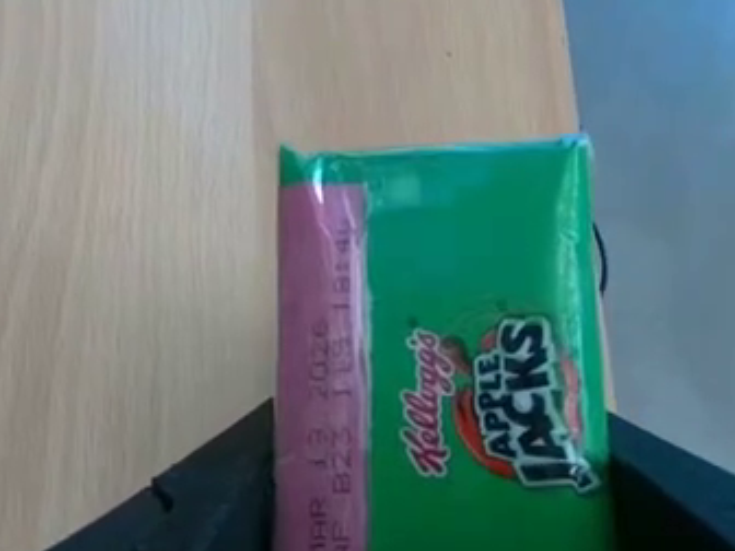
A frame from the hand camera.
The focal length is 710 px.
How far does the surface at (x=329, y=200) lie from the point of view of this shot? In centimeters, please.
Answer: Around 8.6 cm.
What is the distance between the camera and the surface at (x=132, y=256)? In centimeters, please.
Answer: Around 20.4 cm.
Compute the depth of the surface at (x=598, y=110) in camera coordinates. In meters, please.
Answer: Around 1.400 m.
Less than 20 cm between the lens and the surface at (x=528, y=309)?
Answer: Yes.
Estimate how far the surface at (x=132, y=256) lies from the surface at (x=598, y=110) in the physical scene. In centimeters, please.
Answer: Around 134.1 cm.
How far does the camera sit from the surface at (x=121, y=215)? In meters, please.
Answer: Around 0.207 m.
